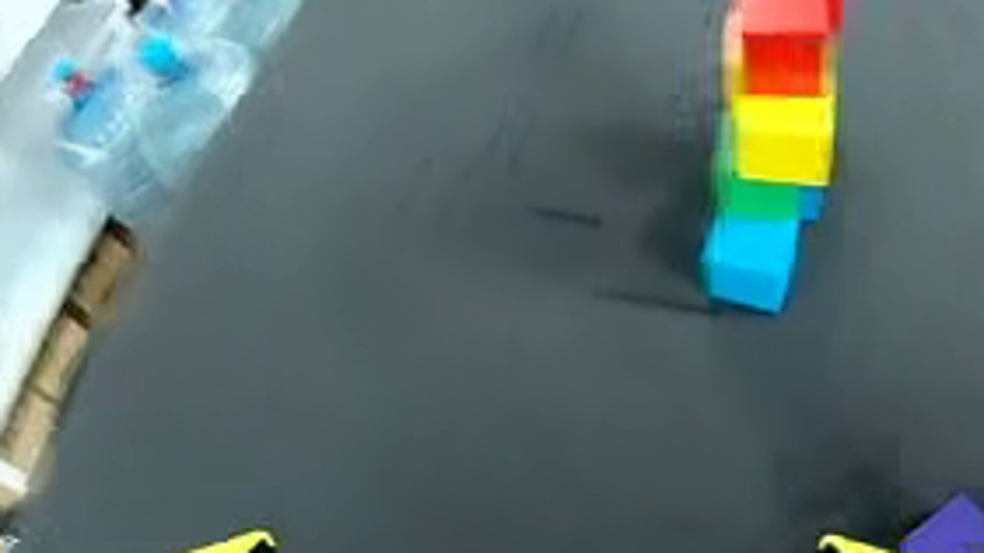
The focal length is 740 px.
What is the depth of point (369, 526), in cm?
29.2
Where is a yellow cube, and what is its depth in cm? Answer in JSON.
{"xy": [782, 138], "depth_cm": 23.8}
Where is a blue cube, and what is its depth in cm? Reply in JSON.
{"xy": [744, 253], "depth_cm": 27.9}
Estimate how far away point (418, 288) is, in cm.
34.6
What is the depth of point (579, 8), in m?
0.42
